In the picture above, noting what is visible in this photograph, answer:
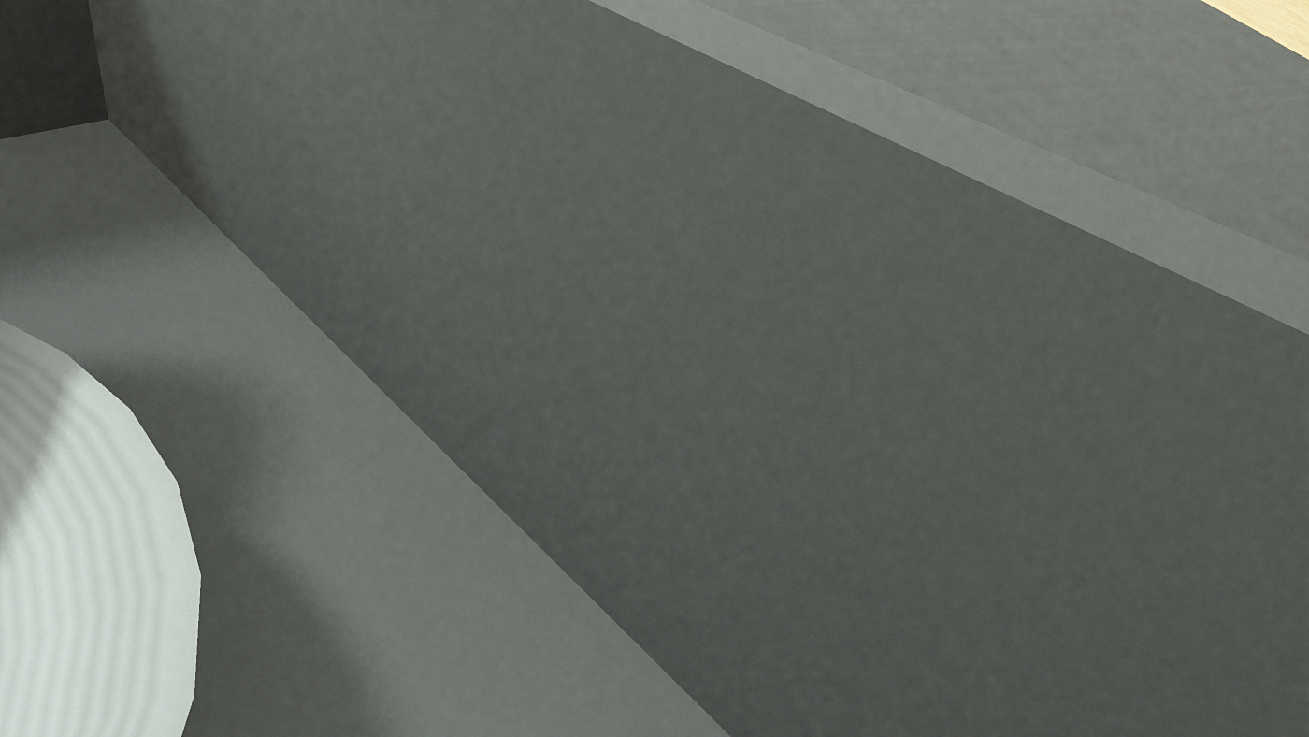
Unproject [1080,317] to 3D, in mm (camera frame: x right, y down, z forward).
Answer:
(29, -3, 102)

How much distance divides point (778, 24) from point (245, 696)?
268 mm

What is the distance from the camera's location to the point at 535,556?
0.612ft

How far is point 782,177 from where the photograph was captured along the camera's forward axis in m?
0.126

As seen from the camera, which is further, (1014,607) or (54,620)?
(54,620)

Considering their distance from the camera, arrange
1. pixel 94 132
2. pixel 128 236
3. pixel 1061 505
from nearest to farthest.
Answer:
pixel 1061 505 → pixel 128 236 → pixel 94 132

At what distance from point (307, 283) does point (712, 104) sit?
4.73 inches

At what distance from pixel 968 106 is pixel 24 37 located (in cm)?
19.9

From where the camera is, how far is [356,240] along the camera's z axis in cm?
21.2

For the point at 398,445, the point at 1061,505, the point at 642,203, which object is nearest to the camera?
the point at 1061,505

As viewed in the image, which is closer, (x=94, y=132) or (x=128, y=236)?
(x=128, y=236)

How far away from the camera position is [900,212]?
115mm

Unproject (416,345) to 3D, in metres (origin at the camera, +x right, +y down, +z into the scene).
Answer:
(-0.032, -0.003, 0.204)

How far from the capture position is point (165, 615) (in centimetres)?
14.7

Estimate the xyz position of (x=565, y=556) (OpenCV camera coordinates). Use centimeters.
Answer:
(-1.1, 2.3, 18.3)

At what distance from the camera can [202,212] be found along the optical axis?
27.4 cm

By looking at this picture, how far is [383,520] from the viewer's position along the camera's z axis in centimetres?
19.2

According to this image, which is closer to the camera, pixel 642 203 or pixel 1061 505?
pixel 1061 505

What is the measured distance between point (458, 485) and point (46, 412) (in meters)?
0.052

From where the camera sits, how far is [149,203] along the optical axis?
0.908 feet

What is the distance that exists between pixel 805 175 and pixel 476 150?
6.0cm

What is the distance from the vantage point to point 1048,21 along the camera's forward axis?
39.5cm

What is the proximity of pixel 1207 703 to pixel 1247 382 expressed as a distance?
0.079 ft
